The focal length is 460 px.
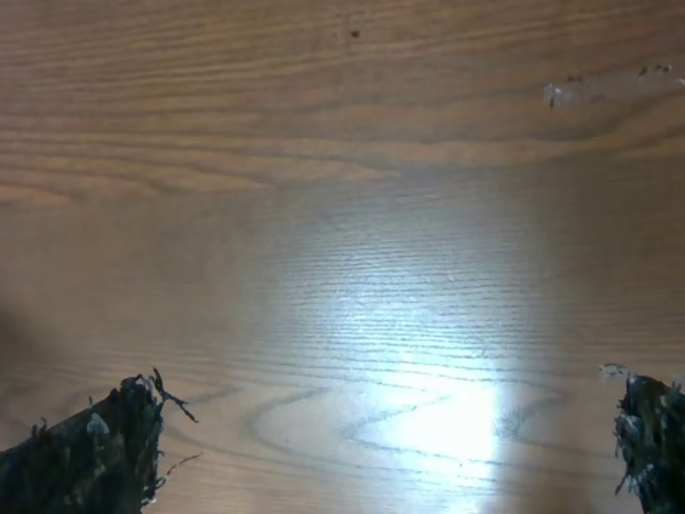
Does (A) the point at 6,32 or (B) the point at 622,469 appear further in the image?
(A) the point at 6,32

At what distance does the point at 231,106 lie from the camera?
350 millimetres

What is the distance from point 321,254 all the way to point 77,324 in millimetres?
261

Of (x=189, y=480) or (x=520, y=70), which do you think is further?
(x=189, y=480)

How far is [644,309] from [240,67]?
33.5cm

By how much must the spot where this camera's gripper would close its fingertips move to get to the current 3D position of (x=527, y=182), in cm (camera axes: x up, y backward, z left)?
(8.5, -21.2, -11.9)

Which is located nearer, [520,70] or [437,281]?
[520,70]

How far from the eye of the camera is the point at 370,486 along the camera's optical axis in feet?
1.385

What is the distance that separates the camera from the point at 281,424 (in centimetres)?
42.8

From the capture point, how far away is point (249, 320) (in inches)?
15.86

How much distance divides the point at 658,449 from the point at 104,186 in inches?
16.61

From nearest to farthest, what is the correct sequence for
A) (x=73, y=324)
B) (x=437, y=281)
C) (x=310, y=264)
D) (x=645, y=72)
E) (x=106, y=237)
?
(x=645, y=72), (x=437, y=281), (x=310, y=264), (x=106, y=237), (x=73, y=324)

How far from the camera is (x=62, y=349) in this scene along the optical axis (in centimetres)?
47.4

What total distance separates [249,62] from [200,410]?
31.4 cm

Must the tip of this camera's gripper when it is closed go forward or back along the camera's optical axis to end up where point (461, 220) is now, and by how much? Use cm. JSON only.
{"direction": "forward", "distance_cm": 23.2}

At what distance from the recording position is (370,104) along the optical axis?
321 millimetres

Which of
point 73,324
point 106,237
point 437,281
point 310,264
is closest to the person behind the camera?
point 437,281

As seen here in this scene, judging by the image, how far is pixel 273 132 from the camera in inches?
13.65

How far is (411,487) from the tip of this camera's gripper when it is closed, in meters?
0.364

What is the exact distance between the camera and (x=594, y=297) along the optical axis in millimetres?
316

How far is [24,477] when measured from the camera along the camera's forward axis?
0.065m

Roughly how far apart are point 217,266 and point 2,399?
1.053 feet

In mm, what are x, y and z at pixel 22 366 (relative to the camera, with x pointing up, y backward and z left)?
(-111, -496, 326)

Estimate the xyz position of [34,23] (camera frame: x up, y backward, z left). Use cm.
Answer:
(18.1, -37.4, 23.7)

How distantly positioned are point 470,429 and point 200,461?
0.270m

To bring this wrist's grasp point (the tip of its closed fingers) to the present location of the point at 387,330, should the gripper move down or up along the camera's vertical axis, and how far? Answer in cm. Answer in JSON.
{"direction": "down", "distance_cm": 2.4}

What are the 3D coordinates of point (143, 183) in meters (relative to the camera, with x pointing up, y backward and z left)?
(0.060, -0.391, 0.162)
